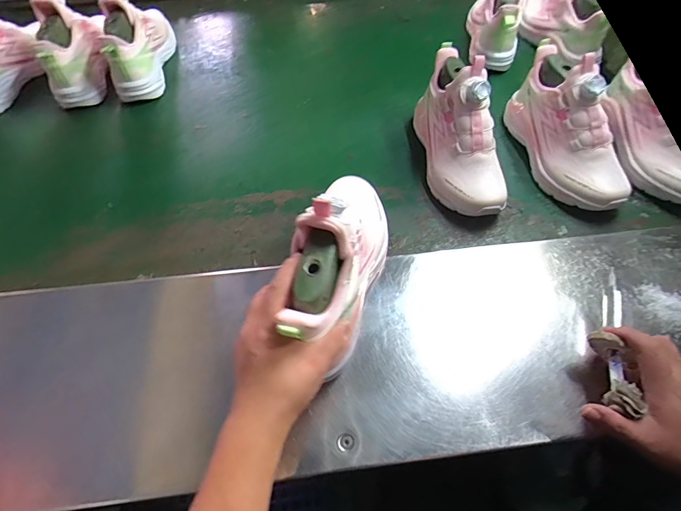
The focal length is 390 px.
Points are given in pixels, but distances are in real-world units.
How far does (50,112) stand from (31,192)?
0.22 metres

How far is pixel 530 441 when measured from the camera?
0.38 meters

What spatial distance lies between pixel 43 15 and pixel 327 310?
30.09 inches

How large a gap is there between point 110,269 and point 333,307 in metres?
0.34

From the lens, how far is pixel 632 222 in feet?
1.86

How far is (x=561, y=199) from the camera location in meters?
0.58

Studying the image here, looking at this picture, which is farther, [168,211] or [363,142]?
[363,142]

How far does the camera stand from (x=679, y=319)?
1.478ft

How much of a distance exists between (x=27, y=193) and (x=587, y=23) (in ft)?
3.18

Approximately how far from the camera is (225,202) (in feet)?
1.94

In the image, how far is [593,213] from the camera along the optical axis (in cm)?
56.7

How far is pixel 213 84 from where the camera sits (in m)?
0.77

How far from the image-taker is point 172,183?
0.63 meters

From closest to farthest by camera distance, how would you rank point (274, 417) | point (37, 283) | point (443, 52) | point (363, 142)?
point (274, 417) → point (37, 283) → point (443, 52) → point (363, 142)

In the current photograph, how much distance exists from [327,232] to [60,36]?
0.68 metres

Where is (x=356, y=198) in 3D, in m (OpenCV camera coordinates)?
(0.020, -0.071, 0.488)

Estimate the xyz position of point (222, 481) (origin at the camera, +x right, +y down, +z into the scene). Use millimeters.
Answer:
(-85, 163, 279)

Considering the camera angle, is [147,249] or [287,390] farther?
[147,249]

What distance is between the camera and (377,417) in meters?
0.39

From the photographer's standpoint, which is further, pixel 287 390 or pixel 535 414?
pixel 535 414

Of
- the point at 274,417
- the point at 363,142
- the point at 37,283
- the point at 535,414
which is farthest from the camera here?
the point at 363,142

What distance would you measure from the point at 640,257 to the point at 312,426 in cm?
45.7

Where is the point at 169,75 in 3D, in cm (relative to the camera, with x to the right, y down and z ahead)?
(-34.9, -36.6, 79.1)
